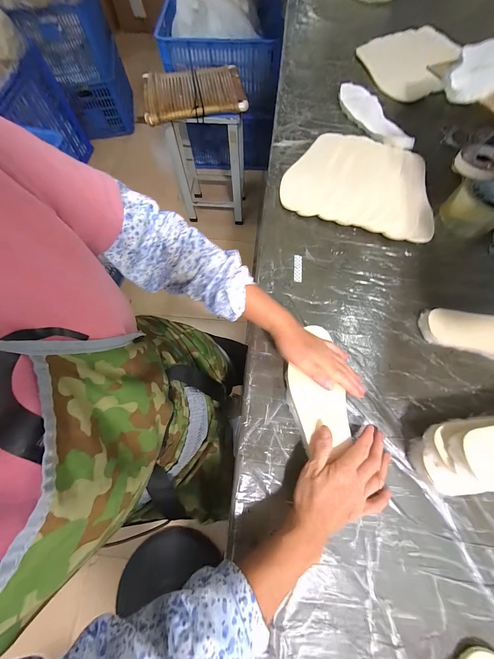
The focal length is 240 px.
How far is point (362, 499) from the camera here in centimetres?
30.1

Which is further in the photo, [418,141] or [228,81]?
[228,81]

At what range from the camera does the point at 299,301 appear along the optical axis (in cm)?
43.2

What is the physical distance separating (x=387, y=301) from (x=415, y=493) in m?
0.297

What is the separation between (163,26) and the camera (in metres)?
1.084

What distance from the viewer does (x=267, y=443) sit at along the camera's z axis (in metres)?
0.353

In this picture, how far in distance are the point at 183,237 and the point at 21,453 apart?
0.796 feet

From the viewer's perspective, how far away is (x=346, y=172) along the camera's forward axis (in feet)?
1.615

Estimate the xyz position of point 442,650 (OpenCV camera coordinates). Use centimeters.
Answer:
(22.5, 37.0, 28.1)

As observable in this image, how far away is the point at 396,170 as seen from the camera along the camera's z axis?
1.631 feet

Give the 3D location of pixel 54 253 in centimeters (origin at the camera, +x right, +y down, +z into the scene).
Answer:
(-13.5, -5.3, 17.0)

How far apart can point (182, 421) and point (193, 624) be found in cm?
20.1

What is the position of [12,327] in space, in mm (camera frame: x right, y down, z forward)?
(-142, -1, 147)

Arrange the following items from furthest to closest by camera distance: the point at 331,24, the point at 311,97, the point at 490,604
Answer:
the point at 331,24
the point at 311,97
the point at 490,604

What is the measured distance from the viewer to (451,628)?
0.289 meters

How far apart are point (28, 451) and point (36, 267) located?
119 mm

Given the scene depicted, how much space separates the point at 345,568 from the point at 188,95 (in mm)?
1487

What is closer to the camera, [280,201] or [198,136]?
[280,201]

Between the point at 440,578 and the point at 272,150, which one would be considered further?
the point at 272,150

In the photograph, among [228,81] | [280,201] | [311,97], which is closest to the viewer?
[280,201]

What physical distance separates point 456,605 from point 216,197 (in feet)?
5.923

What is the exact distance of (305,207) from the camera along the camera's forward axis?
48.7 centimetres

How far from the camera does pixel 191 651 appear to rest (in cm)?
20.1
